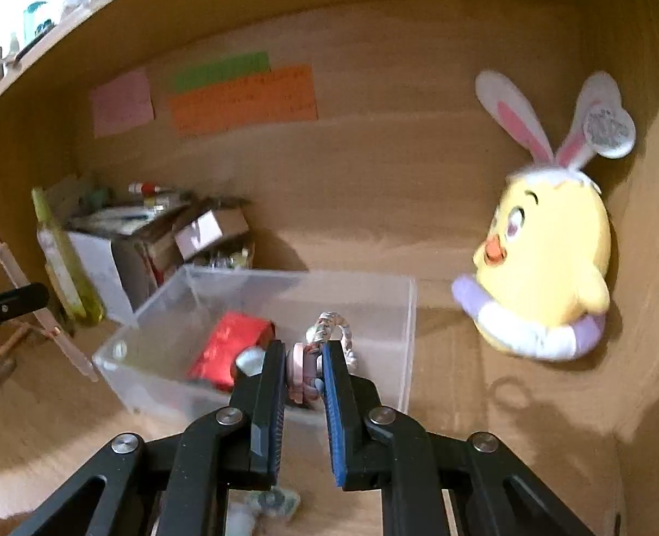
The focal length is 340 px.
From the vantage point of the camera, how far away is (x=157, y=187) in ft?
1.445

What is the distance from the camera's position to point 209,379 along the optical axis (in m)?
0.297

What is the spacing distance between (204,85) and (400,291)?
345 mm

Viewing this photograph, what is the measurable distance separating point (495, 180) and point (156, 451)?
388 millimetres

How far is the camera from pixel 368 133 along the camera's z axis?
14.00 inches

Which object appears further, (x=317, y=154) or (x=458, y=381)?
(x=317, y=154)

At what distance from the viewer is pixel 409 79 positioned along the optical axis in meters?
0.311

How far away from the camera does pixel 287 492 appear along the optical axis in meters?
0.197

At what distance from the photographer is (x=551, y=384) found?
257 mm

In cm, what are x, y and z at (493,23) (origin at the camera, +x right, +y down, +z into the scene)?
(17.7, -25.2, 24.9)

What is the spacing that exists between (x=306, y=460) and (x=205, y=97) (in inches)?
16.64

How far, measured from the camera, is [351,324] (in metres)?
0.346

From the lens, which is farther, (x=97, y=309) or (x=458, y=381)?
(x=97, y=309)

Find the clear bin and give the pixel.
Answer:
(392, 310)

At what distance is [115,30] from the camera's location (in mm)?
218

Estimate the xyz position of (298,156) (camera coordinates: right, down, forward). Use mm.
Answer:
(-36, -135, 390)

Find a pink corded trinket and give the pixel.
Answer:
(306, 371)

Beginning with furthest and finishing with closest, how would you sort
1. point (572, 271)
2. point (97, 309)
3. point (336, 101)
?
point (97, 309) → point (336, 101) → point (572, 271)

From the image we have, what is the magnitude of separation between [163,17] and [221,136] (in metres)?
0.188
